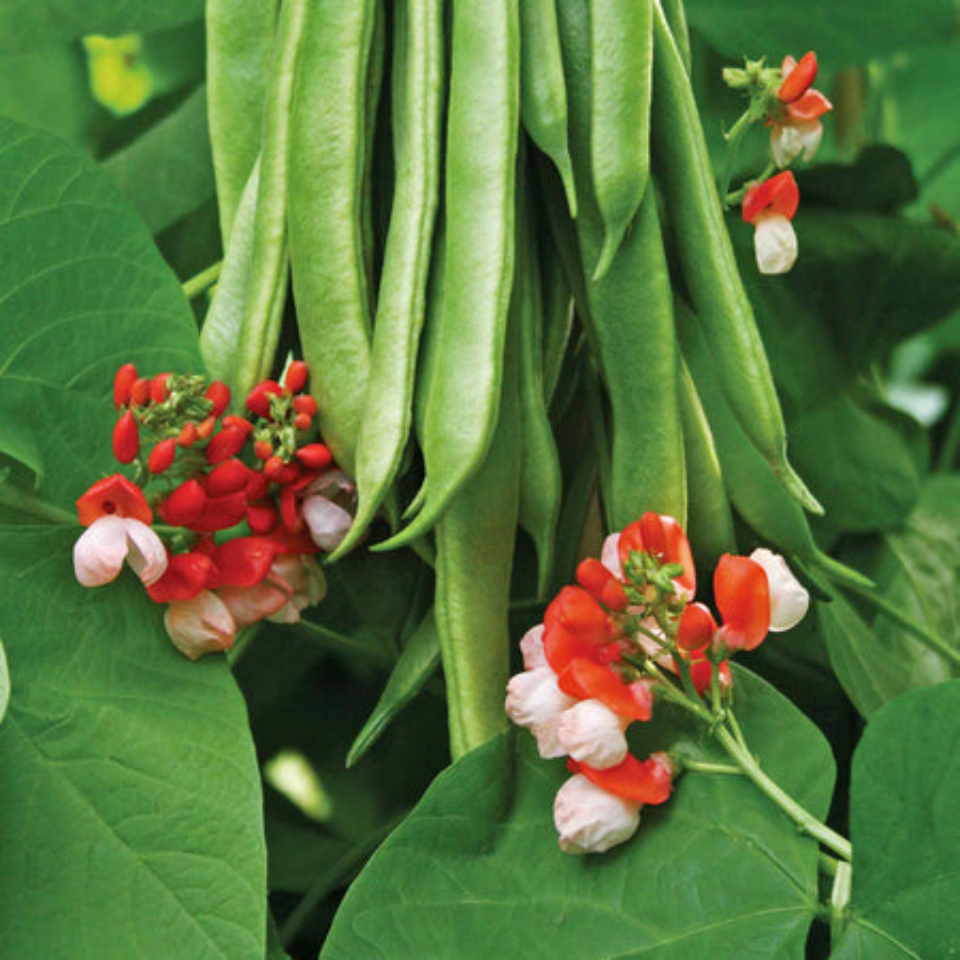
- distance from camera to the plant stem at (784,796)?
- The depth is 0.500 metres.
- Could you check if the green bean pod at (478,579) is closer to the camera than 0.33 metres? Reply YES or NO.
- NO.
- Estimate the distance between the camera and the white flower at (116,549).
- Approximately 0.507 metres.
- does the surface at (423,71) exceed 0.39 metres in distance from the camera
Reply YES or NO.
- YES.
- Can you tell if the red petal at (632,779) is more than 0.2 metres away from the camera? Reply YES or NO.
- YES.
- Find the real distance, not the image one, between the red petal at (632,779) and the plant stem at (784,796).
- Around 0.039 metres.
